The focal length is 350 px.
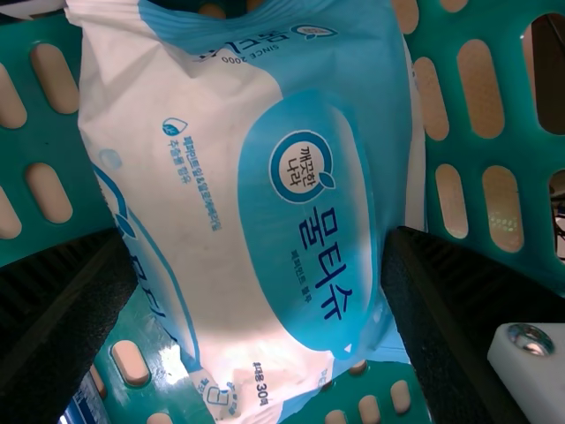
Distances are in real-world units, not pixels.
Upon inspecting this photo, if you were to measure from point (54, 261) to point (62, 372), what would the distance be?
31 mm

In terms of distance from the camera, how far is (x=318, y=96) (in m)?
0.09

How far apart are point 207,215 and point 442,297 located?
0.196 feet

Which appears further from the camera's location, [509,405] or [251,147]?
[251,147]

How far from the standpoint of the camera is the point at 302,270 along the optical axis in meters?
0.10

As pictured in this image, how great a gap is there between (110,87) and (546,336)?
0.10m

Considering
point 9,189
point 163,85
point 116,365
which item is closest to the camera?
point 163,85

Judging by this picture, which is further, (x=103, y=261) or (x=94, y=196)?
(x=94, y=196)

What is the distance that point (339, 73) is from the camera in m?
0.09

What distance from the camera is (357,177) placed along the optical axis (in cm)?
9.7

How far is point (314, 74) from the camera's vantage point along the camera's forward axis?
0.09 metres

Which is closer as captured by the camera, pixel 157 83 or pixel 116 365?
pixel 157 83

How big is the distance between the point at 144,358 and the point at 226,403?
0.167 feet

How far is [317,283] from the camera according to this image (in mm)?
100

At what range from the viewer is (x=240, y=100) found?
3.12 inches

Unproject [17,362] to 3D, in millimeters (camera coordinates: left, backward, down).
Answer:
(50, -65, 30)

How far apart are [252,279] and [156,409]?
0.304ft

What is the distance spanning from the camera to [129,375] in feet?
0.45

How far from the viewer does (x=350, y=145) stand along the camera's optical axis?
0.09m

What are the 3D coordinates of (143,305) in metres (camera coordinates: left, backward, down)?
(0.053, -0.131, 0.038)

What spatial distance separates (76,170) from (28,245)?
31 mm

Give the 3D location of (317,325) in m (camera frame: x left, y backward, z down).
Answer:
(-0.010, -0.104, 0.036)

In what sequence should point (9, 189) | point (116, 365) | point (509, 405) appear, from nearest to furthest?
point (509, 405) → point (9, 189) → point (116, 365)
